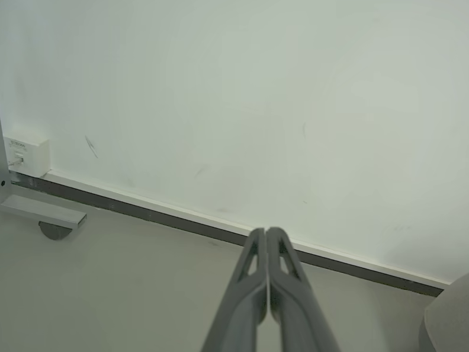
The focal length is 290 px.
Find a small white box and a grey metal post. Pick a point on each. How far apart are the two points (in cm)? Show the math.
Small white box: pixel (26, 148), depth ≈ 64.1 cm
Grey metal post: pixel (11, 202), depth ≈ 60.1 cm
Difference in the image plane ≈ 12.7 cm
Depth difference = 64.1 - 60.1 = 4.0 cm
Distance = sqrt(difference in the image plane^2 + depth difference^2) = sqrt(12.7^2 + 4.0^2) = 13.3 cm
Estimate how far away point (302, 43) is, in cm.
55.3
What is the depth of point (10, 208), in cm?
59.6
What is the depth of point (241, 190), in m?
0.74
